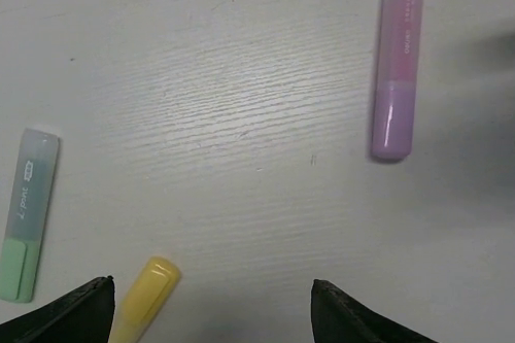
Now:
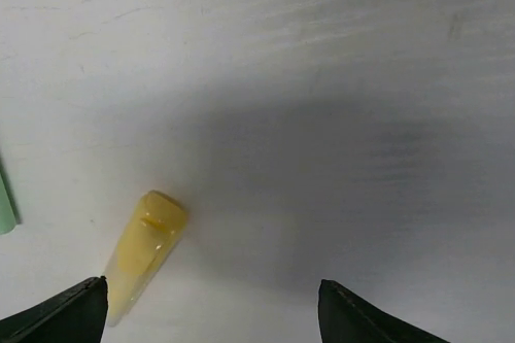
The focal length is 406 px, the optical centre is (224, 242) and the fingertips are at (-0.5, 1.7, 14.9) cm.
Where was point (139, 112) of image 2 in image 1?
[160, 202]
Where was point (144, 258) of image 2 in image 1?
[148, 298]
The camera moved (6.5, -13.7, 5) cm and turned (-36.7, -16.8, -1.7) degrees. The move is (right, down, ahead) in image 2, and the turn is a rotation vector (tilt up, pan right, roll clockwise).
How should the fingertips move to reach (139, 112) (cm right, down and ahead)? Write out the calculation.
Match in image 1: (160, 202)
Lens distortion: small
With the camera's turn undone = (160, 202) rotated by (36.7, 16.8, 1.7) degrees = (290, -130)
Shift in y = -130 - 112 = -242 px
Pixels from centre = -130 - 242 = -372 px
Depth = (focal length * move down - pixels from centre * move ahead) / shift = (406 * (-13.7) - (-372) * 5) / (-242) = (-5562.2 - (-1860)) / (-242) = -3702.2 / (-242) = 15.3 cm
Right of the camera = (x - centre x) * depth / focal length = (139 - 224) * 15.3 / 406 = -3.2 cm
Down from the camera = (y - centre y) * depth / focal length = (112 - 242) * 15.3 / 406 = -4.9 cm
Offset = (right, down, depth) - fingertips = (-3.2, -4.9, 15.3) - (-0.5, 1.7, 14.9) = (-2.7, -6.6, 0.4) cm
If I closed now, would that point be between the fingertips? no
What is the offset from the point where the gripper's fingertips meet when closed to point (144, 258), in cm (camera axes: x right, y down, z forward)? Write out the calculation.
Match in image 1: (148, 298)
Lens distortion: small
With the camera's turn undone = (148, 298) rotated by (36.7, 16.8, 1.7) degrees = (273, 16)
Shift in y = 16 - 258 = -242 px
Pixels from centre = 16 - 242 = -226 px
Depth = (focal length * move down - pixels from centre * move ahead) / shift = (406 * (-13.7) - (-226) * 5) / (-242) = (-5562.2 - (-1130)) / (-242) = -4432.2 / (-242) = 18.3 cm
Right of the camera = (x - centre x) * depth / focal length = (144 - 224) * 18.3 / 406 = -3.6 cm
Down from the camera = (y - centre y) * depth / focal length = (258 - 242) * 18.3 / 406 = 0.7 cm
Offset = (right, down, depth) - fingertips = (-3.6, 0.7, 18.3) - (-0.5, 1.7, 14.9) = (-3.1, -1.0, 3.4) cm
If I closed now, would that point be between the fingertips? no
